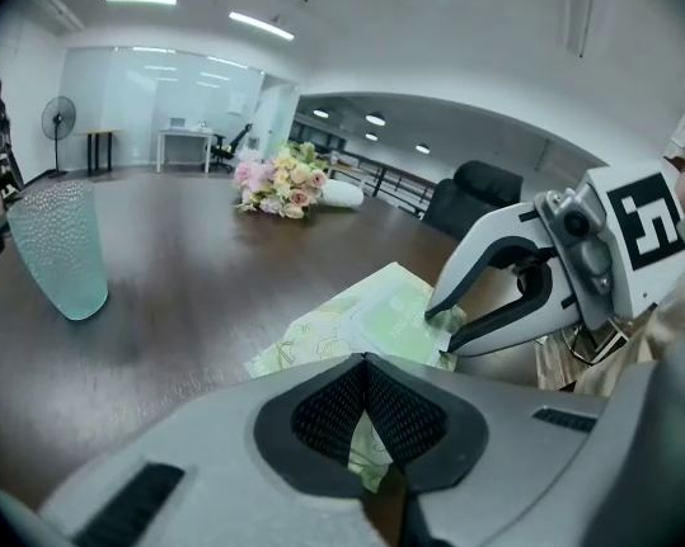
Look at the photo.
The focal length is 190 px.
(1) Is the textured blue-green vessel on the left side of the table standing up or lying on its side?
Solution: Standing upright
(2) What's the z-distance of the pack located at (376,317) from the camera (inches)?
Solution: 5.6 inches
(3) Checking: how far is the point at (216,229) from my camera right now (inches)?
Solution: 10.4 inches
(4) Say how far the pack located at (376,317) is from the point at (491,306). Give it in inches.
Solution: 13.2 inches
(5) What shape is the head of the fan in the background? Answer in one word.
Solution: Round
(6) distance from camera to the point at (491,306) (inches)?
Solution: 12.9 inches
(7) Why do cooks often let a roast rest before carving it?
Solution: Resting helps the meat hold on to its juices when it is cut.
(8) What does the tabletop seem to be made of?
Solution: Dark brown wood
